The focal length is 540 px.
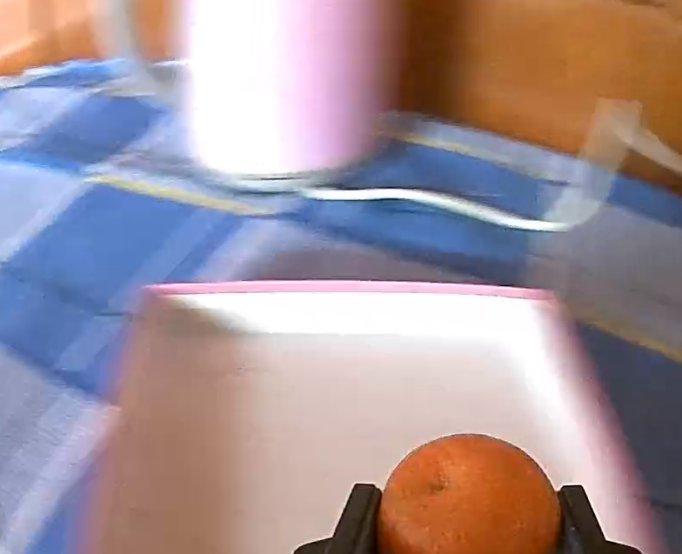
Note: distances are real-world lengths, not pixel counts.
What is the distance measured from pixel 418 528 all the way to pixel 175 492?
13.6cm

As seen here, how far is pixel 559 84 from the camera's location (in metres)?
0.426

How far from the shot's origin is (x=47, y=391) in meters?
0.234

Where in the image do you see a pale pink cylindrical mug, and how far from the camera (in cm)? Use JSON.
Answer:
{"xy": [288, 4], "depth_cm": 29.2}

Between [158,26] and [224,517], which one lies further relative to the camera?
[158,26]

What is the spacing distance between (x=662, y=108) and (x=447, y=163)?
20.3 cm

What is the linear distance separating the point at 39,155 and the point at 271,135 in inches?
10.29

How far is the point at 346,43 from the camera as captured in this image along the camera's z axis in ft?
1.045

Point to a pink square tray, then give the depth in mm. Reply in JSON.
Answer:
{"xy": [262, 411], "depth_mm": 222}

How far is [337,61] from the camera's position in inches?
12.73

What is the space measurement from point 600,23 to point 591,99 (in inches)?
2.86

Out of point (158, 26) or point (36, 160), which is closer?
point (36, 160)

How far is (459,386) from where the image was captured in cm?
23.3

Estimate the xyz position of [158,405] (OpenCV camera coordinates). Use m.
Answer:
(-0.083, 0.053, 0.223)

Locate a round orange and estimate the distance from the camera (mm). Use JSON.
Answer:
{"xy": [467, 524], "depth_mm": 86}

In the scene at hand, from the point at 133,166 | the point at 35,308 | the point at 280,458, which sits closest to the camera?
the point at 280,458

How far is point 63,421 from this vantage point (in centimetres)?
22.0

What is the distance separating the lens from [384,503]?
0.098m

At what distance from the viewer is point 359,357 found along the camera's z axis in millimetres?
246

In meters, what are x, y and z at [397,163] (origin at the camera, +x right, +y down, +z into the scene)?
(0.041, -0.086, 0.398)
